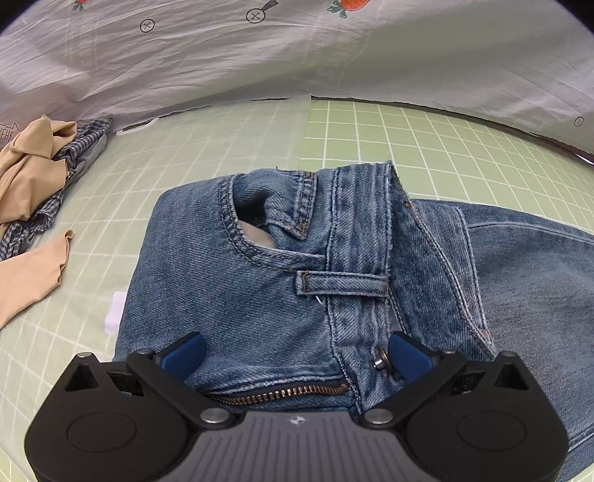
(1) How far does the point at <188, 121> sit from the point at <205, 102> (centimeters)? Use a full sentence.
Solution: Between the point at <205, 102> and the point at <188, 121>, the distance is 5.0 centimeters.
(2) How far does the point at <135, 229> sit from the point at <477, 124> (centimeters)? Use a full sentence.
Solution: Between the point at <477, 124> and the point at <135, 229>, the distance is 52.5 centimeters.
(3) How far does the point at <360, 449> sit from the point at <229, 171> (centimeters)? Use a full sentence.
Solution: Between the point at <229, 171> and the point at <360, 449>, the distance is 29.0 centimeters.
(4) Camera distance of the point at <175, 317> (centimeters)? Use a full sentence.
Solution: The camera is separated from the point at <175, 317> by 14.3 centimeters.
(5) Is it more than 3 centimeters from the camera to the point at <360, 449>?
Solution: Yes.
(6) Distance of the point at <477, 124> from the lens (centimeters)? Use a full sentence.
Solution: The point at <477, 124> sits 35.2 centimeters from the camera.
